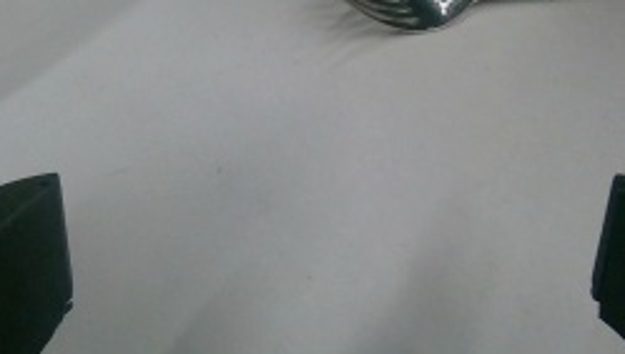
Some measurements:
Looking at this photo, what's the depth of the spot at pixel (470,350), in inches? 5.3
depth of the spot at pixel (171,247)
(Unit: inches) 5.4
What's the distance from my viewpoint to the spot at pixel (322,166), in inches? 6.3
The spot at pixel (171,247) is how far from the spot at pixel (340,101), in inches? 2.9
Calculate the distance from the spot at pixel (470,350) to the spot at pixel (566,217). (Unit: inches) 2.1
